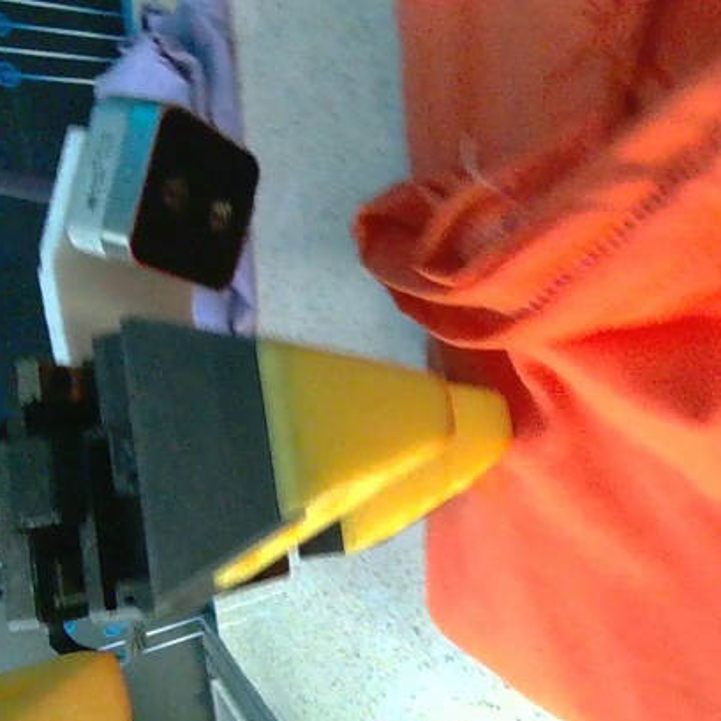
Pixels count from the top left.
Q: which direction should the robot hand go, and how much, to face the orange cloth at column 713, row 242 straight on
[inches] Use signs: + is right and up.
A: 2.0, 1.8
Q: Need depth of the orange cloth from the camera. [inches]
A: 5.4
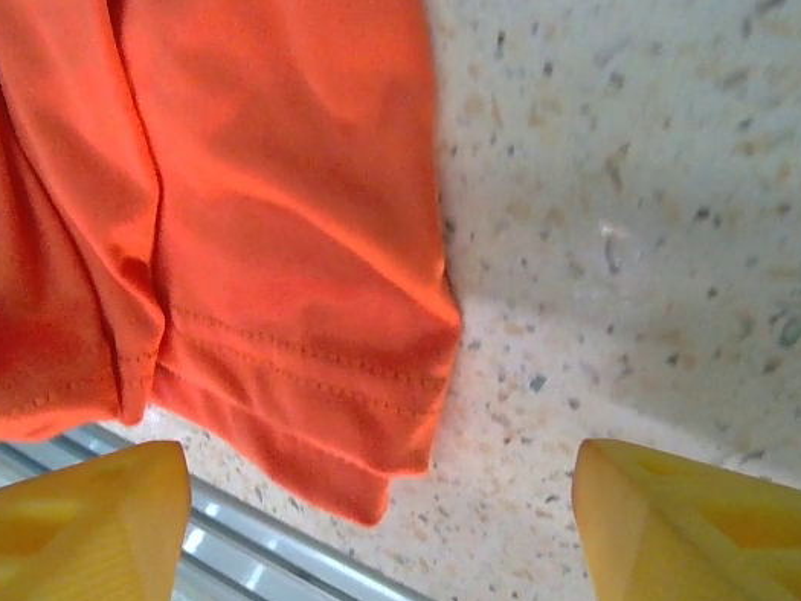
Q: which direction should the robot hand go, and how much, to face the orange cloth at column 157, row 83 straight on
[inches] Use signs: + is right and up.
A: -1.7, 1.9
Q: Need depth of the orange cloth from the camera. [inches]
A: 4.6
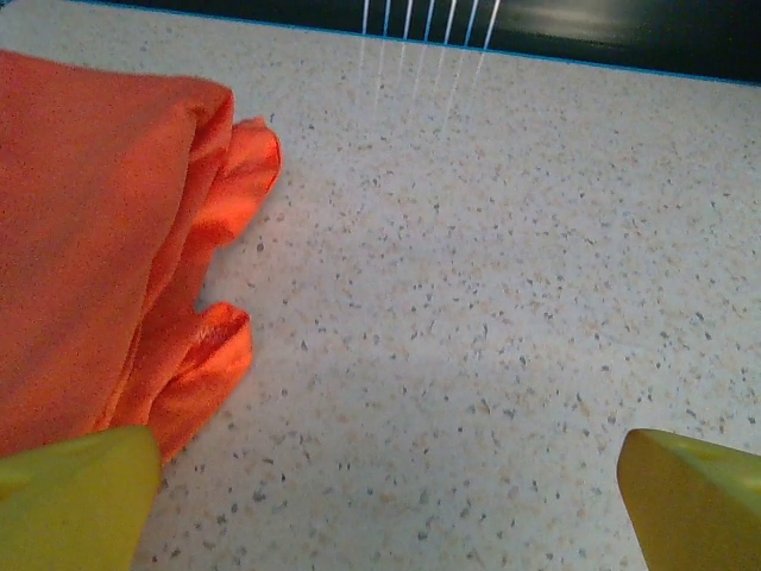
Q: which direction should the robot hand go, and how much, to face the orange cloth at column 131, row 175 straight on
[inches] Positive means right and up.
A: -3.2, 1.5
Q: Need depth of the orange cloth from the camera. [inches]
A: 5.7
